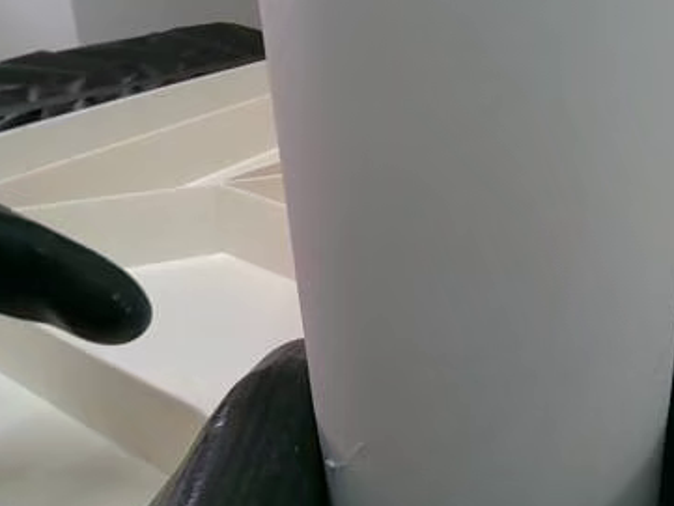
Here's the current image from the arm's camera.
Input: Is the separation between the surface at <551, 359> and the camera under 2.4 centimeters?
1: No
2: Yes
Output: 1
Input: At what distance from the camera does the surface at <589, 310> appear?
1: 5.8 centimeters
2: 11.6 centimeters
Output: 1
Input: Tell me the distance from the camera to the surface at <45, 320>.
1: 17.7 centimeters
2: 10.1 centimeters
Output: 1
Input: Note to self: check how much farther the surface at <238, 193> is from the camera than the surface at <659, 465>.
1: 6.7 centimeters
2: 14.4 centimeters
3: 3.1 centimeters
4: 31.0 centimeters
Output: 4
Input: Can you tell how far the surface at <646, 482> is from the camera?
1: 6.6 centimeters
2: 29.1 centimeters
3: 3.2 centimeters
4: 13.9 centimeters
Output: 1
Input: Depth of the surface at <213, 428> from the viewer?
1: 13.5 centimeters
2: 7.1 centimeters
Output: 2
